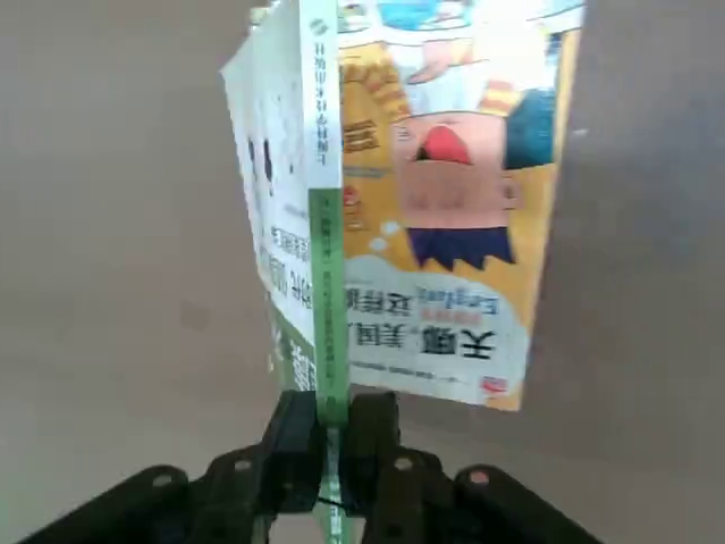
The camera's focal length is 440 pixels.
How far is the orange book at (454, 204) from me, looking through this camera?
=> ~252 mm
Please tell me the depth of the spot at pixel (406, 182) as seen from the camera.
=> ~255 mm
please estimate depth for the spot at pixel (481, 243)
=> ~254 mm
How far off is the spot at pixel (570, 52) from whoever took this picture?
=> ~215 mm
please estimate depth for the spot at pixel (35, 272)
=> ~401 mm
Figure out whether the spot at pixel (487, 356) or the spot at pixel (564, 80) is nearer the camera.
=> the spot at pixel (564, 80)
